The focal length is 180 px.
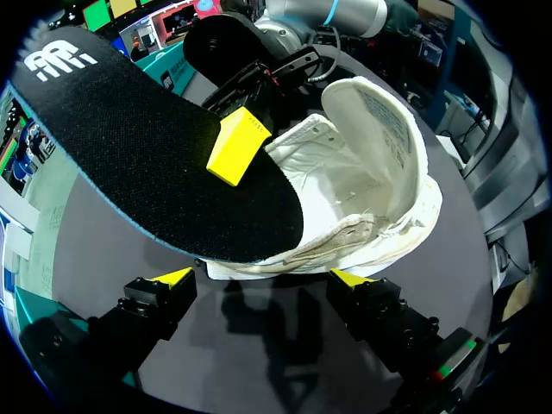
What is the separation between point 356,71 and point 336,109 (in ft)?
1.775

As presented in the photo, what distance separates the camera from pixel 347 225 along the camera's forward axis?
0.091 metres

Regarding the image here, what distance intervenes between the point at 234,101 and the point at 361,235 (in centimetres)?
14.1

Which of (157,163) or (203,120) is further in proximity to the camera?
(203,120)

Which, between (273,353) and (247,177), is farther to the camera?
(273,353)

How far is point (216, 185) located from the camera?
0.091 meters

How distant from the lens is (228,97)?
133mm

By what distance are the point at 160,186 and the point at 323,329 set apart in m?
0.184

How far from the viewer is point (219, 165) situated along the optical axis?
9.0cm

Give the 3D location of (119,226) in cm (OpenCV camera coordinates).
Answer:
(-24.1, 3.2, 21.7)

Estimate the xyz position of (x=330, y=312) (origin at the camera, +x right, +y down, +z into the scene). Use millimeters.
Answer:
(62, 108, 155)

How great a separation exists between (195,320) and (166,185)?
165 mm

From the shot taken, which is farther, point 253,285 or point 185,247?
point 253,285

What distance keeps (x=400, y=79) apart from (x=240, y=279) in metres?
3.330

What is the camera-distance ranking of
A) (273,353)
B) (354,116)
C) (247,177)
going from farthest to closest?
(273,353) > (247,177) > (354,116)

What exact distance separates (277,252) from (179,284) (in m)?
0.064

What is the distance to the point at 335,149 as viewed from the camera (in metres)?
0.134

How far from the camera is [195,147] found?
0.271ft

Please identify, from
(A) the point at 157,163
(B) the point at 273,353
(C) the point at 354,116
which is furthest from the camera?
(B) the point at 273,353

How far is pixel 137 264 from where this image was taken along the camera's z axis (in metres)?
0.189

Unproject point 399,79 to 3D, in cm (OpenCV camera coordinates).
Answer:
(200.8, -196.1, 175.2)

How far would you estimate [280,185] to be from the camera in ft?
0.443

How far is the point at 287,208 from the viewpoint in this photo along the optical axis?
0.136m
